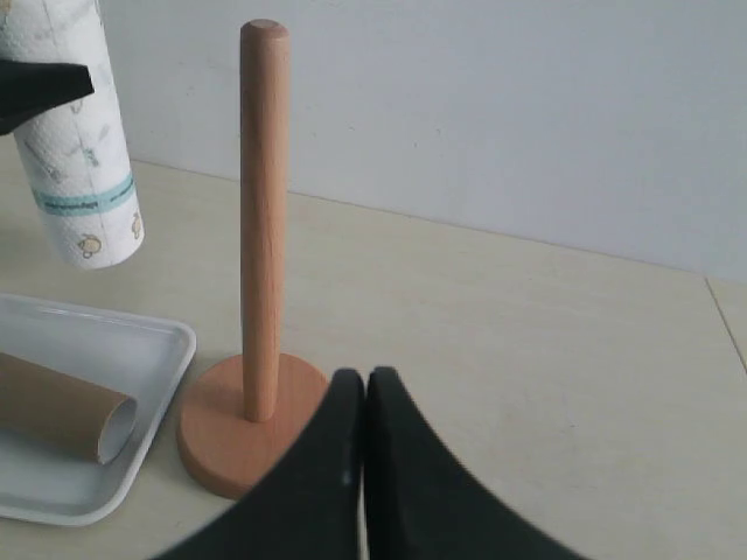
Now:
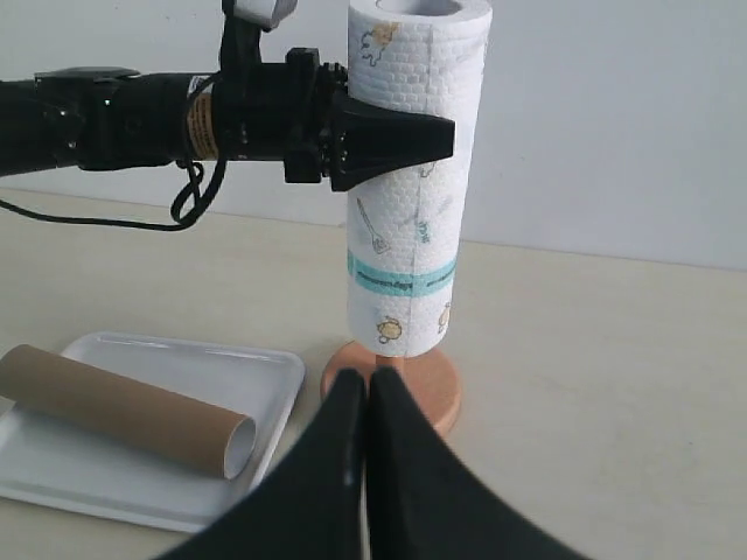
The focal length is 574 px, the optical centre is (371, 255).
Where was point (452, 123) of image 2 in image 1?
moved
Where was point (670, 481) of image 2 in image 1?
[550, 462]
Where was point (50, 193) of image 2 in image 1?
out of view
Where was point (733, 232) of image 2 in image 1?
[619, 223]
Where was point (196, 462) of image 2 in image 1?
[65, 446]
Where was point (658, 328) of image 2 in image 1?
[547, 311]
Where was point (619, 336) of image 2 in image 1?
[511, 318]
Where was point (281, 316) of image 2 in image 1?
[170, 281]
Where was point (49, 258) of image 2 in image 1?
out of view
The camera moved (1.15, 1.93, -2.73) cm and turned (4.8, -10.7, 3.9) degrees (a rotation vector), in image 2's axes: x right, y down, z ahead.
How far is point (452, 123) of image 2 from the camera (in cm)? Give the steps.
Same point in image 1: it moved, so can't triangulate
Estimated depth ≈ 30.6 cm
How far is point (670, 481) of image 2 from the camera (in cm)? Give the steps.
Same point in image 1: (550, 462)
Lens distortion: small
Corrected for the turn = (550, 462) rotated by (-4.8, 10.7, -3.9) degrees = (703, 521)
Parallax in y = 521 - 481 = 40 px
Pixels from centre = 521 - 255 = 266 px
Depth = (focal length × move down - pixels from centre × move ahead) / parallax = (574 × 1.93 - 266 × (-2.73)) / 40 = (1107.82 - (-726.18)) / 40 = 1834 / 40 = 45.9 cm
